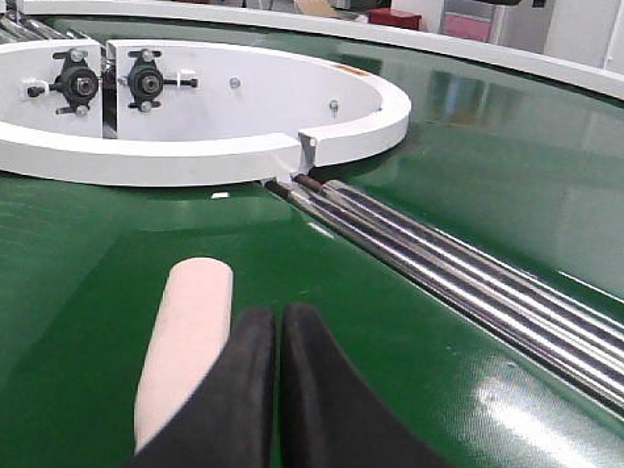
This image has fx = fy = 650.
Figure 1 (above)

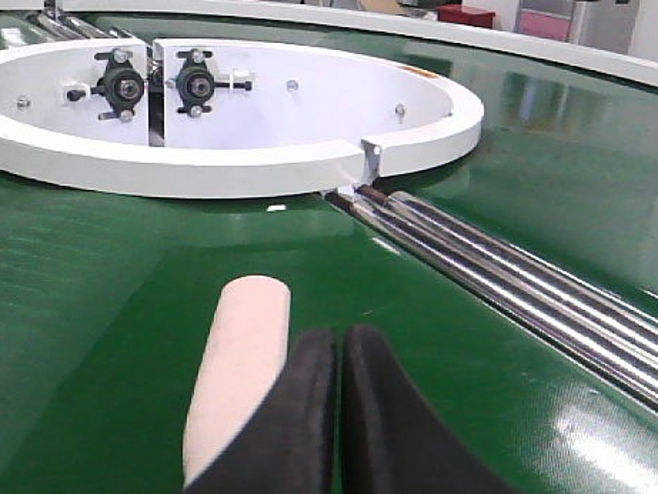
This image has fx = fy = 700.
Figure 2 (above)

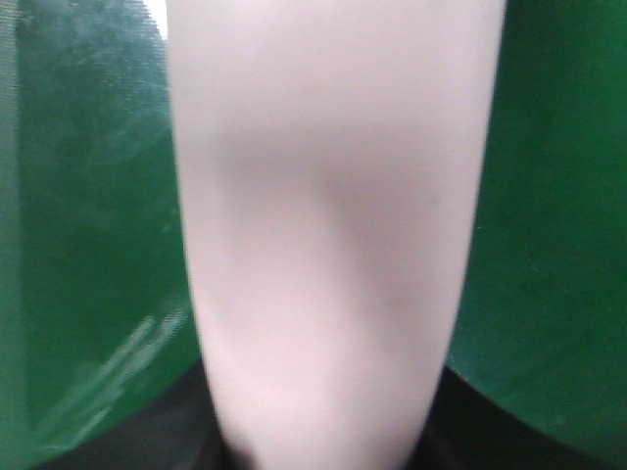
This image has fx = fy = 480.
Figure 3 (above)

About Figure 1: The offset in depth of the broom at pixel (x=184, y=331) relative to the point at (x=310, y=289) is -162mm.
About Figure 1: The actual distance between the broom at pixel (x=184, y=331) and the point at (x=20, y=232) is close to 260mm.
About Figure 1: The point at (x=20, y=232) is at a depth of 512mm.
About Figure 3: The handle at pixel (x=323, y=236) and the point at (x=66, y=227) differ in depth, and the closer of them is the handle at pixel (x=323, y=236).
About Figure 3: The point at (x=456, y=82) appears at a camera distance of 67mm.
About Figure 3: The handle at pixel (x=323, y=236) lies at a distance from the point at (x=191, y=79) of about 29mm.
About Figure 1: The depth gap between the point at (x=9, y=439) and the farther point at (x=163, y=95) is 785mm.
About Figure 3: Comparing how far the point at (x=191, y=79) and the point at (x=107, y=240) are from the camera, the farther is the point at (x=107, y=240).
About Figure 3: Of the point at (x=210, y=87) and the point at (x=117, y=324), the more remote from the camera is the point at (x=117, y=324).
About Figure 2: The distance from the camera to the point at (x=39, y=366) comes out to 403mm.
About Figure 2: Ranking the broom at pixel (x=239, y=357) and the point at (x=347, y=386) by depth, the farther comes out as the broom at pixel (x=239, y=357).
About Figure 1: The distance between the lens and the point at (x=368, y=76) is 1011mm.
